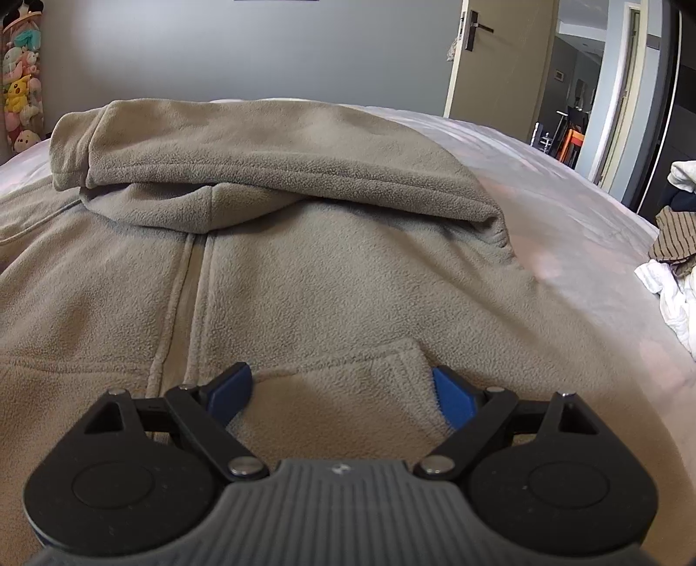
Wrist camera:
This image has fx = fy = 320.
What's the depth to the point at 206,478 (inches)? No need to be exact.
2
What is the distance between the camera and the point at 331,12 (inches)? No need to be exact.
48
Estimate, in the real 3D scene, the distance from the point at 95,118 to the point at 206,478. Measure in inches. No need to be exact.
14
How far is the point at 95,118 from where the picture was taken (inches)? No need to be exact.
9
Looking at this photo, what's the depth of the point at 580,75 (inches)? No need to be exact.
132
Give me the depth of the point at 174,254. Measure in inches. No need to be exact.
8
